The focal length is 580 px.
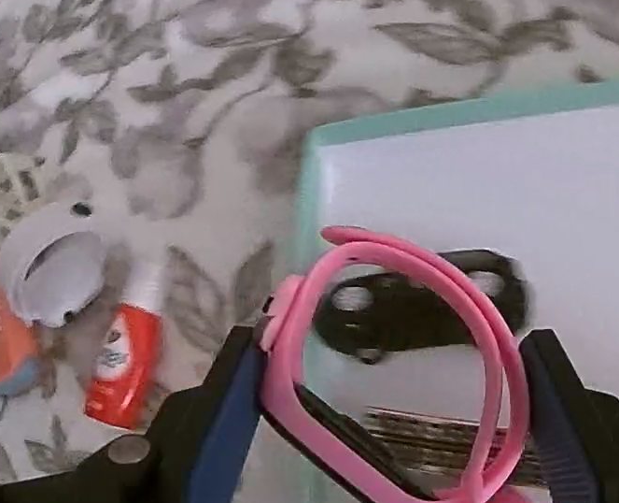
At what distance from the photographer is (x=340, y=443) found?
107mm

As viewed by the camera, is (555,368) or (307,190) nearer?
(555,368)

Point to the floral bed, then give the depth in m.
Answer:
[189, 16], 0.314 m

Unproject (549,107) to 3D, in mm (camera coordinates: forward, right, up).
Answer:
(206, 94, 55)

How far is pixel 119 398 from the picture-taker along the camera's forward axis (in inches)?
8.82

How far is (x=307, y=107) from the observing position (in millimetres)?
265

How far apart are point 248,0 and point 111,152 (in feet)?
0.375

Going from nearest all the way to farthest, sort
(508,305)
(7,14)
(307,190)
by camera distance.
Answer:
1. (508,305)
2. (307,190)
3. (7,14)

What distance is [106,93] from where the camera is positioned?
0.312 meters

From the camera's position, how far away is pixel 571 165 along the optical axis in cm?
21.3

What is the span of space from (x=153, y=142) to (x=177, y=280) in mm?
79

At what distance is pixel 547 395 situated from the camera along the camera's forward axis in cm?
9.1

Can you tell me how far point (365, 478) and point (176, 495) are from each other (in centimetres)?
4.5

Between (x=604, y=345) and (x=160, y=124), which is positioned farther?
(x=160, y=124)

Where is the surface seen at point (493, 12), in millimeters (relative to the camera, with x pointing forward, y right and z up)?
(254, 89, 117)

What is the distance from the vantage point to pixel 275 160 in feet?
0.854

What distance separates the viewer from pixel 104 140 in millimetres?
298

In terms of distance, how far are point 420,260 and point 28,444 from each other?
0.231 meters

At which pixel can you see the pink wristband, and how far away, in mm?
[492, 343], 109 mm
